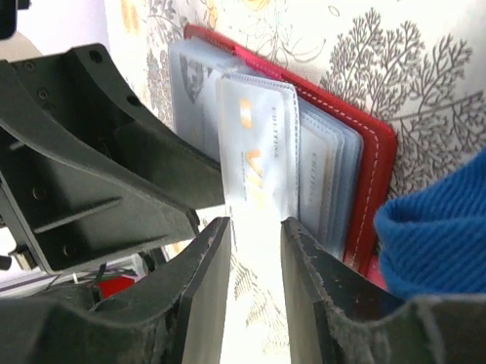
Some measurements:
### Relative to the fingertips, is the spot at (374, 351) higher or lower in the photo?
lower

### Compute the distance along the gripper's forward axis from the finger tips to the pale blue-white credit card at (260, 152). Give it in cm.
2.7

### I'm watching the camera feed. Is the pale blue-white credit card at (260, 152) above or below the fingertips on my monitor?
above

